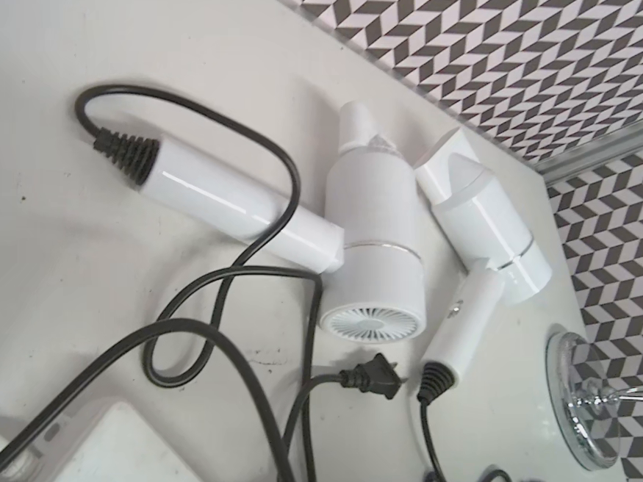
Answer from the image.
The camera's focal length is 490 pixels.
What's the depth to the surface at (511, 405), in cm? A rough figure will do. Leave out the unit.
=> 53
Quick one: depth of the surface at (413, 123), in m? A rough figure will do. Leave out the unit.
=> 0.55
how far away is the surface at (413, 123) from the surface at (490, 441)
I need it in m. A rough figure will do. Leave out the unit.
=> 0.30
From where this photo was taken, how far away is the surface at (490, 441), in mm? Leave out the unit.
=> 480
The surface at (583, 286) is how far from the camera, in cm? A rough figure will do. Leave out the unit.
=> 85
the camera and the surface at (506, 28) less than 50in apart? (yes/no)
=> yes
